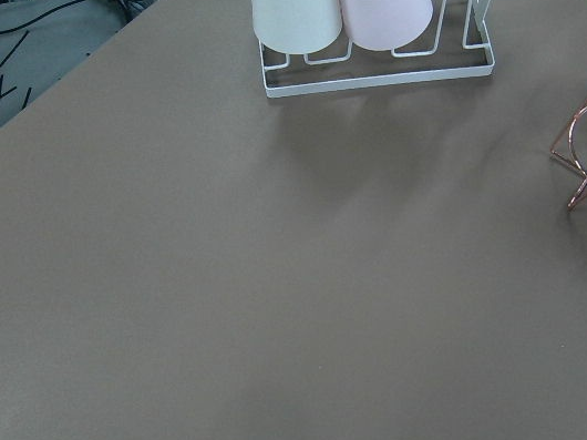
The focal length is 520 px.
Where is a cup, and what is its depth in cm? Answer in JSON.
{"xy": [296, 13], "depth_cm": 38.9}
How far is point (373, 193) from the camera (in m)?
0.47
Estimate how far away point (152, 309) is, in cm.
42.9
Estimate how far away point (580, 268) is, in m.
0.45
